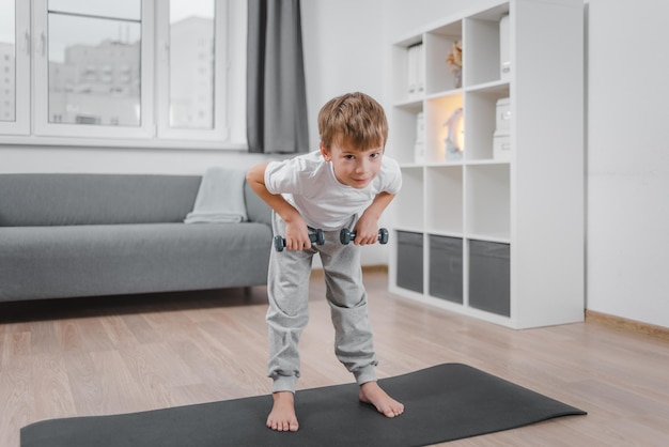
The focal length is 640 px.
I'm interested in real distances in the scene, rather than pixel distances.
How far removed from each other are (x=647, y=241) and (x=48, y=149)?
3.12 meters

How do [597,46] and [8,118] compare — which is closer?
[597,46]

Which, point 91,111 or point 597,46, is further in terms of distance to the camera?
point 91,111

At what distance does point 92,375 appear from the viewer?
206 cm

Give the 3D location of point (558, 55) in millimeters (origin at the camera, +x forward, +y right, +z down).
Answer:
(2824, 983, -739)

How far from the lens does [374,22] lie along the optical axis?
449 centimetres

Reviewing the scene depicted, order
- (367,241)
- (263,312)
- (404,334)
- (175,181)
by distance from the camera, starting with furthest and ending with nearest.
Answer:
(175,181) → (263,312) → (404,334) → (367,241)

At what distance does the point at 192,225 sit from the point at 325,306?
2.66 feet

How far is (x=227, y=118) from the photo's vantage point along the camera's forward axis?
4148 mm

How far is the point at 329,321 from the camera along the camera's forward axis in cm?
293

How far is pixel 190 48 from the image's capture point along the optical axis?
4.05m

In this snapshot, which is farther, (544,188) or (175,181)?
(175,181)

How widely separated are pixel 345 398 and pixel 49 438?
0.75m

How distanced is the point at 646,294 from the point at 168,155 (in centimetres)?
274

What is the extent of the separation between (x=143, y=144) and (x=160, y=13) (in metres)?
0.82

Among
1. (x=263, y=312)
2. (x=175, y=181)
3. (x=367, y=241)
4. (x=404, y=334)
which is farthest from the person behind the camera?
(x=175, y=181)

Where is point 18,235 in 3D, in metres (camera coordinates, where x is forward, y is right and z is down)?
(2.88, -1.41, 0.05)

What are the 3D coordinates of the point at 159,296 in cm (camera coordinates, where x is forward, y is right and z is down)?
(358, -97, 41)

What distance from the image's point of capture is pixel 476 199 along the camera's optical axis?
3102 mm

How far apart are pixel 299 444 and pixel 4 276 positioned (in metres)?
1.93

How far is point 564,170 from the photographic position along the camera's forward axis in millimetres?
2844

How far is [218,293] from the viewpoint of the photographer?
3701mm

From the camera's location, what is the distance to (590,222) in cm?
291
